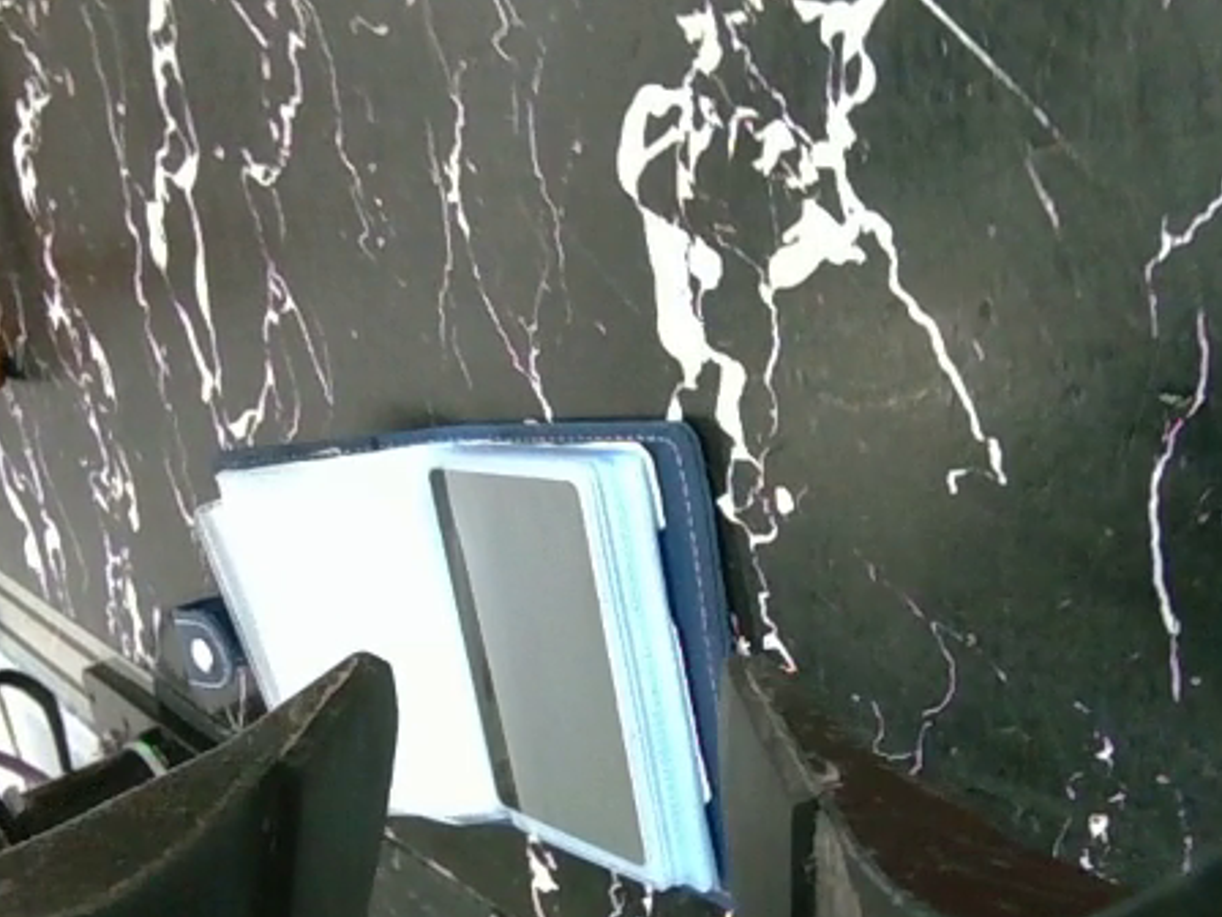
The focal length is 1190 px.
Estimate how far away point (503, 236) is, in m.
0.242
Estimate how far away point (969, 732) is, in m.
0.195
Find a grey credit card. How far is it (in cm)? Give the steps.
Pixel: (516, 533)
Endpoints: (503, 475), (580, 838)
Size in the image = √((580 - 503)² + (838 - 475)²) = 371 px
Physical size ≈ 8.4 cm
Distance = focal length · physical size / size in the image = 1190 · 8.4 / 371 = 26.9 cm
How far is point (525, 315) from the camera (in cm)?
24.5
